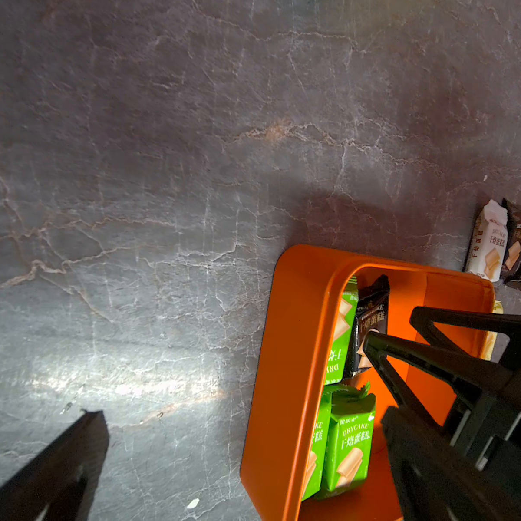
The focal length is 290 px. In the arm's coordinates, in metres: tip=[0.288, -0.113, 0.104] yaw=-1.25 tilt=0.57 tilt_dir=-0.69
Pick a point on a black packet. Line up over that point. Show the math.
Black packet: pixel (372, 308)
Where the gripper would land: (170, 322)
Gap right in the image: about 0.144 m
Gap up in the image: about -0.007 m (measured in the arm's xy plane; from this camera angle, the point appears above the landing spot)
Image right, in the arm's axes = (cos(yaw), sin(yaw)) = (cos(-1.25), sin(-1.25)) = (0.315, -0.949)
Image up, in the arm's axes = (-sin(yaw), cos(yaw)) = (0.949, 0.315)
Move = gap right * image right + gap up * image up = 0.144 * (0.315, -0.949) + (-0.007) * (0.949, 0.315) = (0.039, -0.139) m
Target = tip + move = (0.288, -0.113) + (0.039, -0.139) = (0.327, -0.252) m
Length of the move = sqrt(0.039^2 + (-0.139)^2) = 0.144 m
Lined up already (within 0.02 m)? 0.144 >= 0.02, so no
